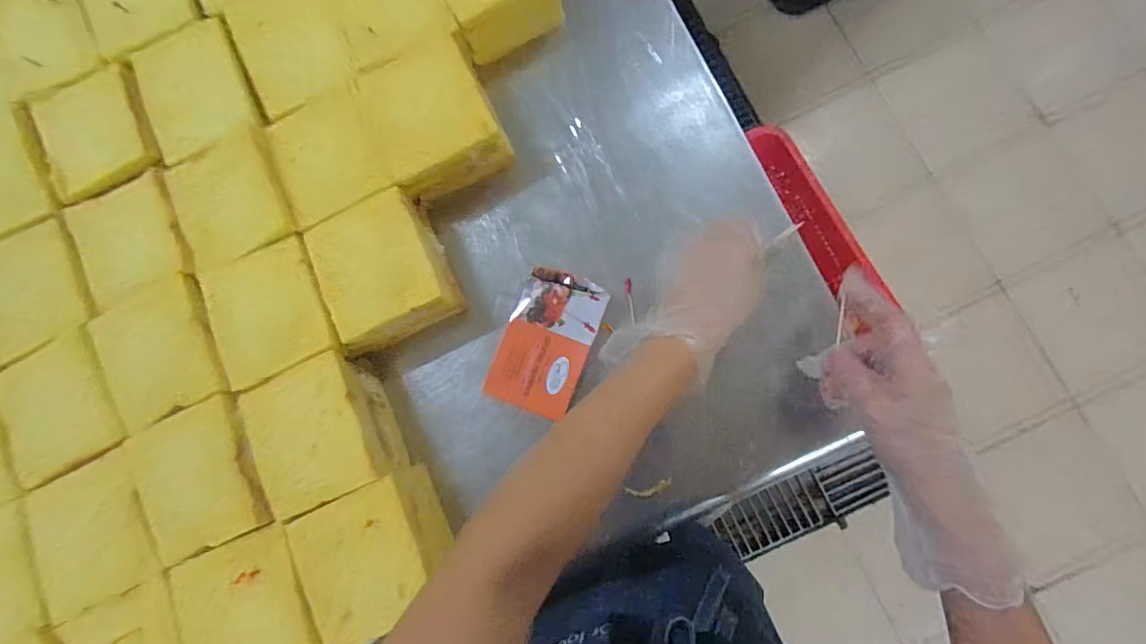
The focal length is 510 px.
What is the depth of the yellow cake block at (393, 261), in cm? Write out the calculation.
Edges: (350, 207), (409, 336)
Actual span ~ 11.5 cm
Span in pixels = sqrt((409 - 350)**2 + (336 - 207)**2) = 142 px
Depth = focal length * actual span / span in pixels = 510 * 11.5 / 142 = 41.3 cm
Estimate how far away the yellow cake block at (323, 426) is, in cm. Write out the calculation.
Edges: (254, 464), (387, 401)
Actual span ~ 11.5 cm
Span in pixels = sqrt((387 - 254)**2 + (464 - 401)**2) = 147 px
Depth = focal length * actual span / span in pixels = 510 * 11.5 / 147 = 39.9 cm
